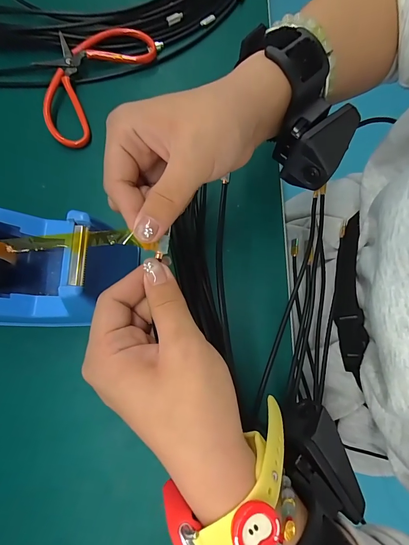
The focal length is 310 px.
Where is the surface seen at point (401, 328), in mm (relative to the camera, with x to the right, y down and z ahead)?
(123, 35, 194)

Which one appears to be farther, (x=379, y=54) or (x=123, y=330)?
(x=379, y=54)

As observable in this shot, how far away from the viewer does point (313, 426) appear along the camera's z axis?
0.590ft

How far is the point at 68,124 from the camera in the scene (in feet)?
0.973

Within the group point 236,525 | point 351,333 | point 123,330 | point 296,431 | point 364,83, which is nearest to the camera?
point 236,525

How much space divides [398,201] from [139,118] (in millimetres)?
178

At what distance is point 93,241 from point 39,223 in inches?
3.16

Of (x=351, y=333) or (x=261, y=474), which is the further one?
(x=351, y=333)

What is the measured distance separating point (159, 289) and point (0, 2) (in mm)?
386

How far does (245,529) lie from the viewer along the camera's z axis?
0.397ft

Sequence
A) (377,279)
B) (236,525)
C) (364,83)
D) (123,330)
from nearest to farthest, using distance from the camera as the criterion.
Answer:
1. (236,525)
2. (123,330)
3. (377,279)
4. (364,83)

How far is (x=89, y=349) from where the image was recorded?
0.488 feet

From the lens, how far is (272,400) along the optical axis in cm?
18.7

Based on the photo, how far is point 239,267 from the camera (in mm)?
289

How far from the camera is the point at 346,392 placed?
1.023ft

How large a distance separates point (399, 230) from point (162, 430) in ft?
0.611

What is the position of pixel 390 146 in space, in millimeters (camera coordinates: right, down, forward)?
(152, -103, 253)

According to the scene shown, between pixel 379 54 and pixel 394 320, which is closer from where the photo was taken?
pixel 394 320

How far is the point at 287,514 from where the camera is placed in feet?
0.456

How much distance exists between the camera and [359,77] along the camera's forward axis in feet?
0.767

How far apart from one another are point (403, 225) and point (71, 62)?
326 millimetres

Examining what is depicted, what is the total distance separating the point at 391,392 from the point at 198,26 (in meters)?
0.374

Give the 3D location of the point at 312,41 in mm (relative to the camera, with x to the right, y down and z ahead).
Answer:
(62, -133, 179)
